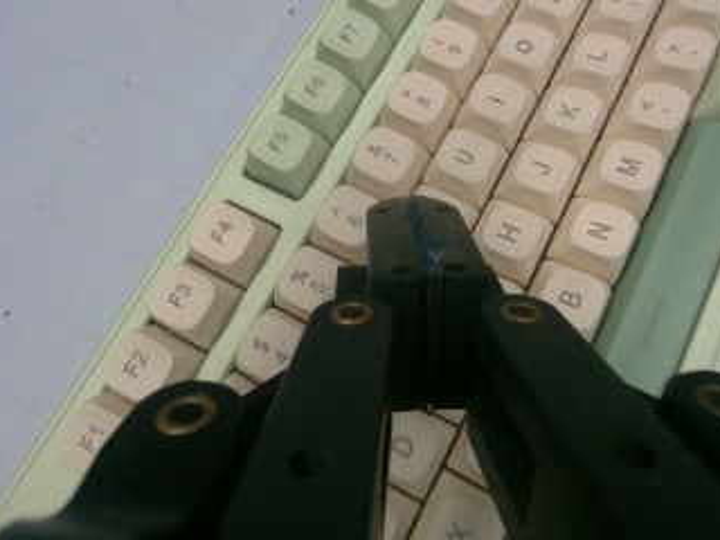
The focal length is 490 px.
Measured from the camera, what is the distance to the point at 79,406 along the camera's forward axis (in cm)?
12.0

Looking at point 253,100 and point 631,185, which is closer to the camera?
point 631,185

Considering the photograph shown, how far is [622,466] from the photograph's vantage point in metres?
0.050

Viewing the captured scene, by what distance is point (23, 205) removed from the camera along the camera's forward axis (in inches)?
7.66

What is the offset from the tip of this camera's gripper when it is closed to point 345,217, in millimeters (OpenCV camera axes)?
(-13, -9, 17)

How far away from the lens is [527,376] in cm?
6.3

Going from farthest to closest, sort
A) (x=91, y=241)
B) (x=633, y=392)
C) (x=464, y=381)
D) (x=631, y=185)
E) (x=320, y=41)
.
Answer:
(x=91, y=241), (x=320, y=41), (x=631, y=185), (x=464, y=381), (x=633, y=392)

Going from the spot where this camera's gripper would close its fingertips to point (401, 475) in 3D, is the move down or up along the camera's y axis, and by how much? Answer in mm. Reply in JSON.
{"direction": "down", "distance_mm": 49}

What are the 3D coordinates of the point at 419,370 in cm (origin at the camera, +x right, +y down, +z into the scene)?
(1.1, 1.8, 8.9)

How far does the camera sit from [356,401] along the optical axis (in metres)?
0.061

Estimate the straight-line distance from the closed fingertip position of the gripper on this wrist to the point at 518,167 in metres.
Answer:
0.040

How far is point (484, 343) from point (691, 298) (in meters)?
0.064

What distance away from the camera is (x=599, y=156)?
0.122 metres

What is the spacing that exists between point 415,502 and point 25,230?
17.5cm

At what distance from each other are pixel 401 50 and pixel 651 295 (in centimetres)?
9.5

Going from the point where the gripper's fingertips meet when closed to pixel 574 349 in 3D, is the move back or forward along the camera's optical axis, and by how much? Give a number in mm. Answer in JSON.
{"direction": "back", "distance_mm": 39}

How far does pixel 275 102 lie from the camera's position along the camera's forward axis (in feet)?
0.470

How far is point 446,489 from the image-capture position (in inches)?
4.14

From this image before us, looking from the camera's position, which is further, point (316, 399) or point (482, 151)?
point (482, 151)

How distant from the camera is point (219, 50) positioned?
0.199m

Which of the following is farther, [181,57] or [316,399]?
[181,57]

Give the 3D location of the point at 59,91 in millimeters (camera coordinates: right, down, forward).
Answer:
(-126, -75, 210)

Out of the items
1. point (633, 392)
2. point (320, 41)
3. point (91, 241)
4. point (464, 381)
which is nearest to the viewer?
point (633, 392)

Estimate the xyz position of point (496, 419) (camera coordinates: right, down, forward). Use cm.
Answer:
(2.2, 2.4, 7.8)

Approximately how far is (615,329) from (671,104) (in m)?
0.060

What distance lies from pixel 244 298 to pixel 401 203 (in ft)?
0.156

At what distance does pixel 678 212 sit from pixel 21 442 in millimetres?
206
